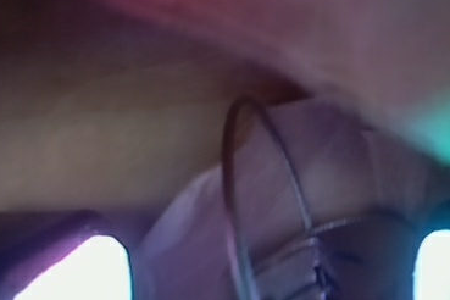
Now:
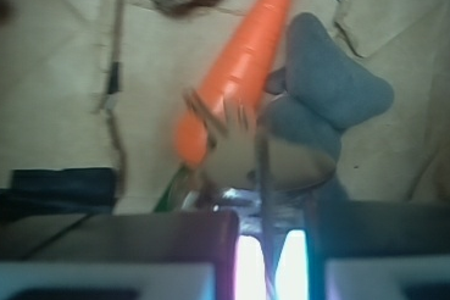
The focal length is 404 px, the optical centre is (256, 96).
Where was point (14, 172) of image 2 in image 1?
out of view
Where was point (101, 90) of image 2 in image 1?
out of view
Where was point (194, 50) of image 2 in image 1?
out of view
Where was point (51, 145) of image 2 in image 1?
out of view
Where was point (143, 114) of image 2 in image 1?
out of view
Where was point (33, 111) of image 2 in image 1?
out of view
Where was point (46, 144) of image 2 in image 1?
out of view
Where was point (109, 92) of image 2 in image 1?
out of view
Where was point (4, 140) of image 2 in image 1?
out of view
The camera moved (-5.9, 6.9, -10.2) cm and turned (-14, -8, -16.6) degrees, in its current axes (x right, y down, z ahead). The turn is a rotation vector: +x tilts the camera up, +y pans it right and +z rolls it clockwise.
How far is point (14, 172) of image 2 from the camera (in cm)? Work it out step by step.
In image 1: out of view, so can't triangulate
Depth ~ 18.1 cm
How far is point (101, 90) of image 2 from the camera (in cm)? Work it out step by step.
In image 1: out of view, so can't triangulate
Depth ~ 18.2 cm
